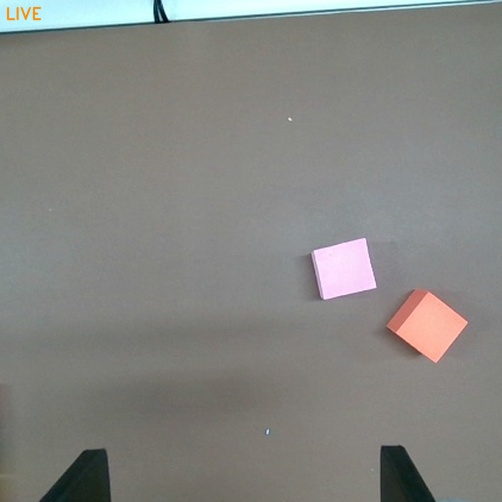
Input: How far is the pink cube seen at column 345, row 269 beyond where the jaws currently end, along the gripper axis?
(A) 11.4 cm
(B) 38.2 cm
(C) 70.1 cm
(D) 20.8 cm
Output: (B)
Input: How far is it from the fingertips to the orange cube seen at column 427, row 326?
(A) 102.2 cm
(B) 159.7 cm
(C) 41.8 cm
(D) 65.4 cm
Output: (C)
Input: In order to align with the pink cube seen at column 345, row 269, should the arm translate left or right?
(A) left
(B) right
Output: (B)
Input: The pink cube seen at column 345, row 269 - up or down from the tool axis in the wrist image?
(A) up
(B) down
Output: (A)
